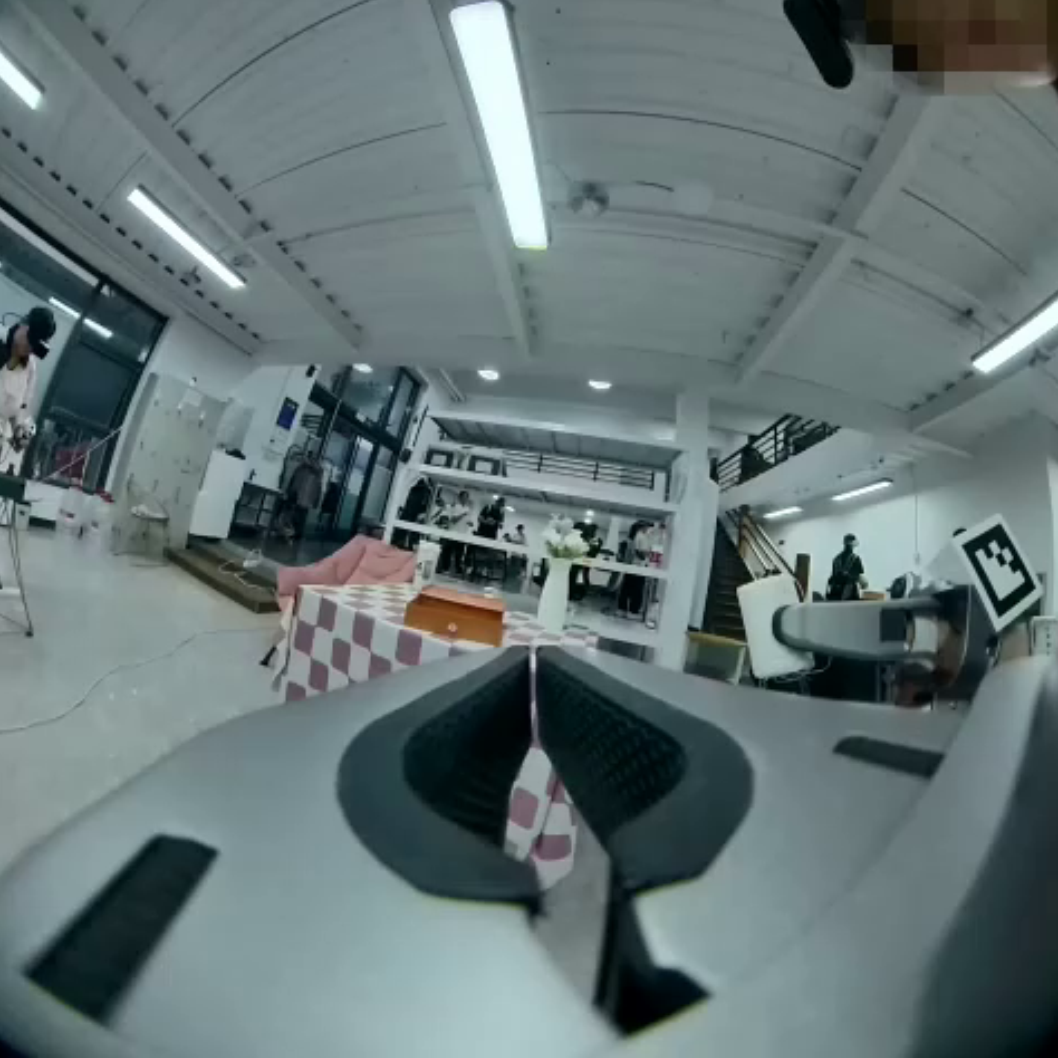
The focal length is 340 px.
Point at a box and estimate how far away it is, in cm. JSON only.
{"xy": [456, 619], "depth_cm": 76.8}
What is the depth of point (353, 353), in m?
3.488
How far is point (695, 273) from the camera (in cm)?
188.8
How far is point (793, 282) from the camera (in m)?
1.661
